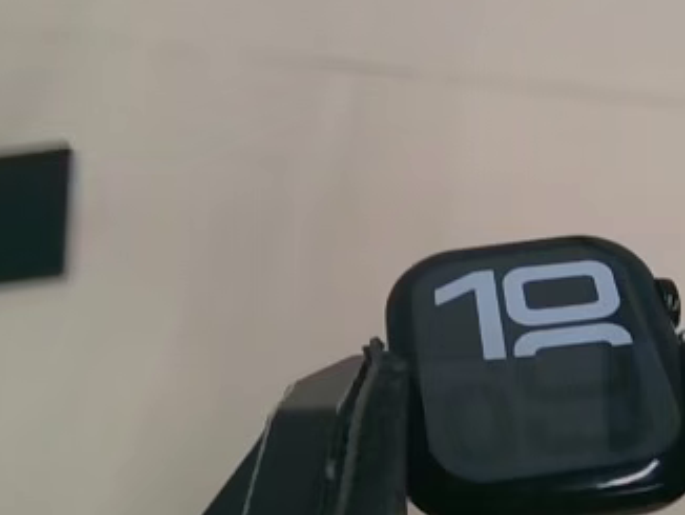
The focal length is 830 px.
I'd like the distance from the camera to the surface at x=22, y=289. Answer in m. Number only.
0.227
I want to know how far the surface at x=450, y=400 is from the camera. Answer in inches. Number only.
3.8
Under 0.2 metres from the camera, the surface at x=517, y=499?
Yes
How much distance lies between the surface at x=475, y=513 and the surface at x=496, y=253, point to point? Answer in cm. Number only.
3.5
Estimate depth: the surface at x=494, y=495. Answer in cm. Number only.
8.9
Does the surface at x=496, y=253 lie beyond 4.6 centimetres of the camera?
Yes
